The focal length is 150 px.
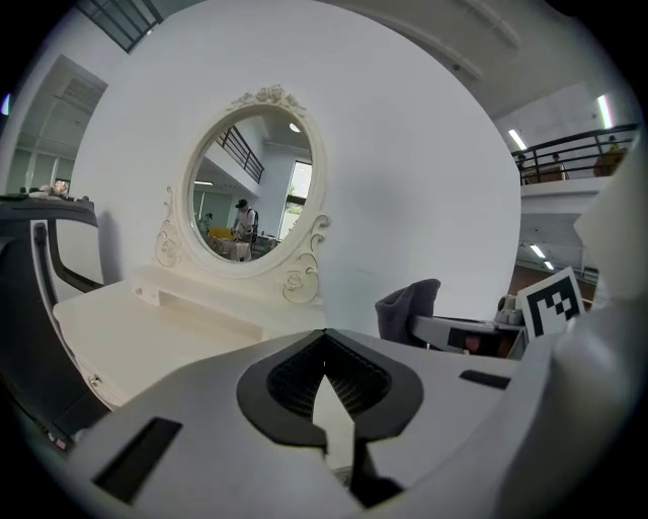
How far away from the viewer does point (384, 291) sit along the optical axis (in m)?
0.538

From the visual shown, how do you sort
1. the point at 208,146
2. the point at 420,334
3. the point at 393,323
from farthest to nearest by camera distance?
the point at 208,146
the point at 393,323
the point at 420,334

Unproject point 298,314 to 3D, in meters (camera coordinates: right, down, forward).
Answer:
(-0.078, 0.177, 0.456)

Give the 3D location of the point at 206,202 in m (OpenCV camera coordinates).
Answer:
(-0.469, -0.224, 0.504)

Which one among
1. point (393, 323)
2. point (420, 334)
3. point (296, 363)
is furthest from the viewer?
point (393, 323)

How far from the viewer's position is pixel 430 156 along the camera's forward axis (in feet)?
1.512

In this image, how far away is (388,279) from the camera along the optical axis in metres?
0.532

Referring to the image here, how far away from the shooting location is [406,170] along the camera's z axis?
18.50 inches

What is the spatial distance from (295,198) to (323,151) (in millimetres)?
180

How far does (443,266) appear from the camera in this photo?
54.4 cm

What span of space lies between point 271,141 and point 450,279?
0.921 m

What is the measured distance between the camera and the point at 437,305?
0.576 meters

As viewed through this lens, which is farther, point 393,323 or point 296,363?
point 393,323

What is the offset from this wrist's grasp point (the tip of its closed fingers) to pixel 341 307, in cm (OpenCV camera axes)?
(5.9, 12.7, 42.5)

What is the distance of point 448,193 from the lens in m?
0.490

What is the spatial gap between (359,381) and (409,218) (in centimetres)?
56.1

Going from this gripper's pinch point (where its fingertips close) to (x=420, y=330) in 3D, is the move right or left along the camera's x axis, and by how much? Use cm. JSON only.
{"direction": "right", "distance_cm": 10.8}

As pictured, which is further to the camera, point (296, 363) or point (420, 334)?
point (420, 334)

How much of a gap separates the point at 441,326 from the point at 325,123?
626 mm

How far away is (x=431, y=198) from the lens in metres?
0.491

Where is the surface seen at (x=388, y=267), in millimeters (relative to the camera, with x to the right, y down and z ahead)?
(234, 33, 524)

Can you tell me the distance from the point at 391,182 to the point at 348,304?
45.9 cm

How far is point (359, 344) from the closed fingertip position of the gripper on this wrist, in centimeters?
3.1

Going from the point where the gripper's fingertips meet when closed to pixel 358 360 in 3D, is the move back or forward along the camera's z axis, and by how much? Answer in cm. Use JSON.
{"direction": "back", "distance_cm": 4.0}

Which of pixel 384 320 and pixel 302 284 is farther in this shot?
pixel 302 284

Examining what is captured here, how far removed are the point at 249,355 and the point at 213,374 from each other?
23 millimetres

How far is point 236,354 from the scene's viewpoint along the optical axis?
2.71 inches
